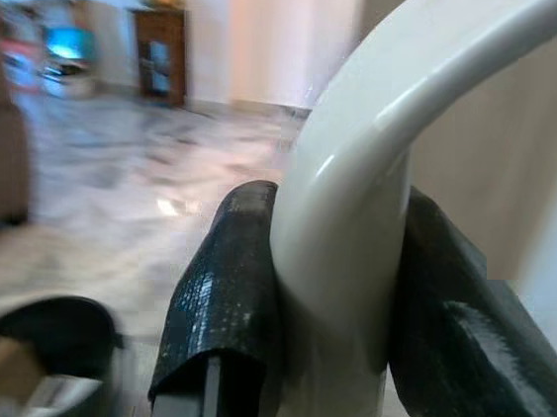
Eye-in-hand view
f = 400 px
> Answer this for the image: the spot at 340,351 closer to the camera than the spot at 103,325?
yes
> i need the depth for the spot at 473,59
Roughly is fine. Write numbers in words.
seven centimetres
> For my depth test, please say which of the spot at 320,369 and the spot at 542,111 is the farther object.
the spot at 542,111
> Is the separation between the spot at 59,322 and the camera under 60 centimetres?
no
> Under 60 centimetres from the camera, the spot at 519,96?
no
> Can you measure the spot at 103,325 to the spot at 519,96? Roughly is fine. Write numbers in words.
ninety-seven centimetres
